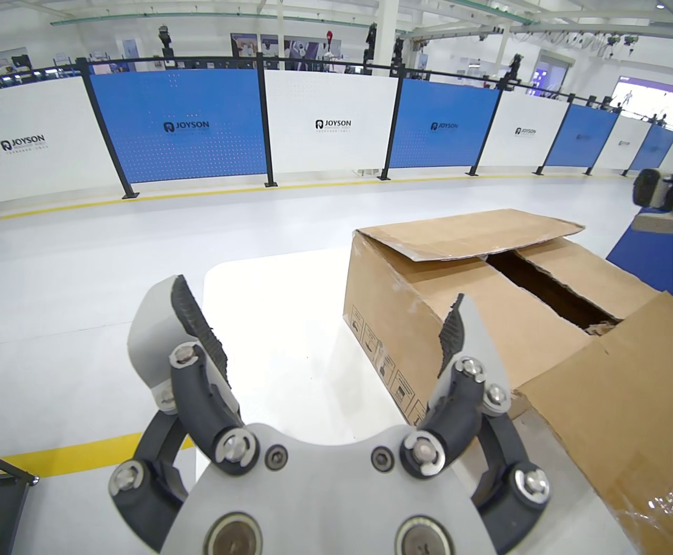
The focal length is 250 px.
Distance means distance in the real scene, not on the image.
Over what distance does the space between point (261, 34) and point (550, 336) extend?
5312 mm

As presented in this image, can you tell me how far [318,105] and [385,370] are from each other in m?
2.98

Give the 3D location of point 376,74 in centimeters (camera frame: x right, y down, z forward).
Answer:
(52.6, -226.1, 260.4)

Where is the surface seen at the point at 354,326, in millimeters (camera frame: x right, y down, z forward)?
(41, 63, 381)

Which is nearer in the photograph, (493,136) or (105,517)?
(105,517)

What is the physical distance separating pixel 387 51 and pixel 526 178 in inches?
103.83

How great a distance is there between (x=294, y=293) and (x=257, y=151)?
2.68 metres

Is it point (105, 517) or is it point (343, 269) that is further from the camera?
point (105, 517)

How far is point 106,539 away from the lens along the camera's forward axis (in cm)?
62.0

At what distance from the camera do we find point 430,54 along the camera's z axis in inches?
168.74

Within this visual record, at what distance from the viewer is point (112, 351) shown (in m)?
1.12

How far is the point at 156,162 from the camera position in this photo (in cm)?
240.6

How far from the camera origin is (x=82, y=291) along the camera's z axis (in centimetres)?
139.7

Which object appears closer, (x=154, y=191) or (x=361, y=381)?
(x=361, y=381)

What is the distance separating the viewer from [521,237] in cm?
30.2

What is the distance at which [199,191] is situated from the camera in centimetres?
260.0

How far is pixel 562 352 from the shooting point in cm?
18.9
